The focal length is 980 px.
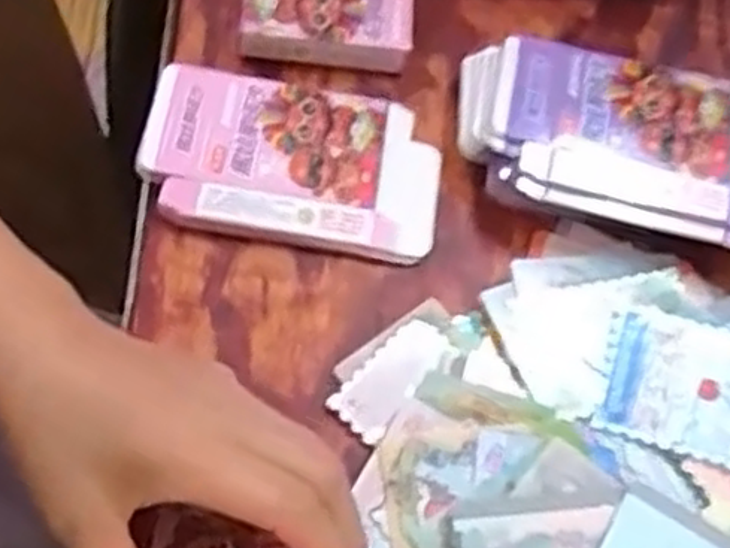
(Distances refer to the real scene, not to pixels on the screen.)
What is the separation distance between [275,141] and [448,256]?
4.17 inches

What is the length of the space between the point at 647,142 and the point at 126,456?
1.002ft

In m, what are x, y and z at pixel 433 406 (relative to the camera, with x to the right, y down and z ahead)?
(0.031, 0.060, 0.448)

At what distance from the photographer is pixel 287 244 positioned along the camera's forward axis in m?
0.485

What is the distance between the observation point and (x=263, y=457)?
0.342m

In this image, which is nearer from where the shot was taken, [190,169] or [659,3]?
[190,169]

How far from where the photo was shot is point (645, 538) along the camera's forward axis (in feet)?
1.423

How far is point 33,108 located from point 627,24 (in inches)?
15.15

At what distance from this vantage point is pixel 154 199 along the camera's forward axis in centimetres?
48.5

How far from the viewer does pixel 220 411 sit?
350 millimetres

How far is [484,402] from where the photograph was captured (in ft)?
1.482

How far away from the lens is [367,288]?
487 mm

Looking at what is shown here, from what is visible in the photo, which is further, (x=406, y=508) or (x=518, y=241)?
(x=518, y=241)

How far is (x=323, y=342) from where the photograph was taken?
1.540 ft

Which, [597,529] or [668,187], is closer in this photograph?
[597,529]

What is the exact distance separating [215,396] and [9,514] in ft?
0.466

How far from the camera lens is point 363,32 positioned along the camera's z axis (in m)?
0.518

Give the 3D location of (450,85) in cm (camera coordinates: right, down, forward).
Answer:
(4.7, -10.3, 53.9)

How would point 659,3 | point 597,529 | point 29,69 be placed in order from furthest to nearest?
point 29,69
point 659,3
point 597,529

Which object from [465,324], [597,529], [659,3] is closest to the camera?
[597,529]

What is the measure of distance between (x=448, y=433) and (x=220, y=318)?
123 mm

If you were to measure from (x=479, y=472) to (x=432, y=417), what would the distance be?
32 millimetres

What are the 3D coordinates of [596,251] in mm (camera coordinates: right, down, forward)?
(116, -11, 498)
